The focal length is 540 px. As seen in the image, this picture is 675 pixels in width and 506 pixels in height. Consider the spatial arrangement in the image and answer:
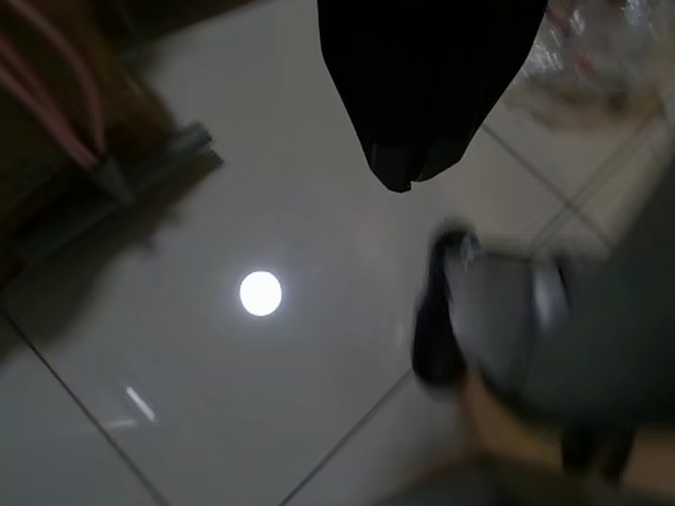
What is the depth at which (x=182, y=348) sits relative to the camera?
58.6cm

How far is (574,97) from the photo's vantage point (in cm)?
66.1

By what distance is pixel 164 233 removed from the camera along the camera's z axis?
0.609m

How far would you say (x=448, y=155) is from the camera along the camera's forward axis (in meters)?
0.083

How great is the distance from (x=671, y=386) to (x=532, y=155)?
1.694 feet

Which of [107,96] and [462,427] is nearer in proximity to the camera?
[107,96]

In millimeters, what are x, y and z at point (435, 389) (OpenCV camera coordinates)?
(108, 151, 596)

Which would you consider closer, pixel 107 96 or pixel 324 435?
pixel 107 96

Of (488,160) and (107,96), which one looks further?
(488,160)

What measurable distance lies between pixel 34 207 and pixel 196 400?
0.248 meters

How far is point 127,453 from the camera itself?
56.0cm

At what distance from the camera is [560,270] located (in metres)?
0.255

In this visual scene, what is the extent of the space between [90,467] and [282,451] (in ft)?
0.631

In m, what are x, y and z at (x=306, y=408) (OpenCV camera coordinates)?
(-0.033, 0.167, 0.583)

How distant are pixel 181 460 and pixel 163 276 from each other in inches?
7.61

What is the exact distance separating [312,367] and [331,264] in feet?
0.382

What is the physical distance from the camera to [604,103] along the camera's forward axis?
0.661 meters

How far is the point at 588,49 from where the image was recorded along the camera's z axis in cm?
63.9

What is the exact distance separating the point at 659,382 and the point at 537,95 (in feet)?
1.763

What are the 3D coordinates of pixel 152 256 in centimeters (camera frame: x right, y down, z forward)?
(-20.3, 0.4, 60.1)

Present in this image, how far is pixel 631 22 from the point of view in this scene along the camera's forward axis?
0.632 m
